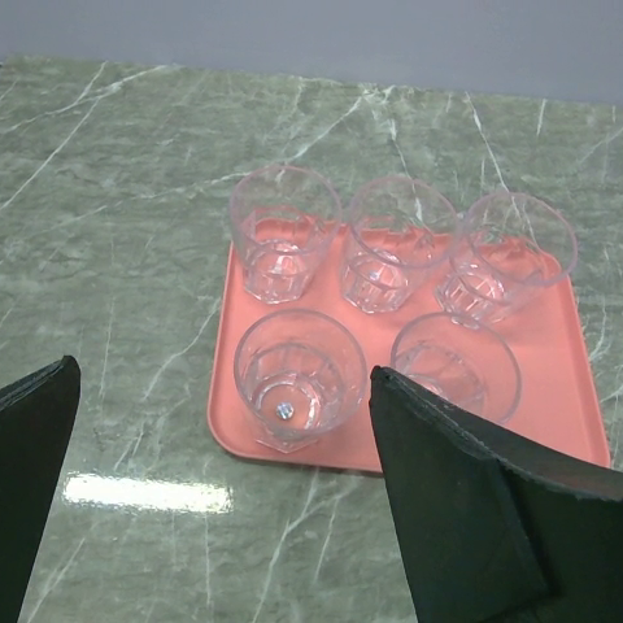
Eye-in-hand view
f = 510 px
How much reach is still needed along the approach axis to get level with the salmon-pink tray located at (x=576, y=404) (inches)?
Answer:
Roughly 5 in.
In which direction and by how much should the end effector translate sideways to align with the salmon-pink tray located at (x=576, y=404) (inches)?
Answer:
Roughly 11 in to the right.
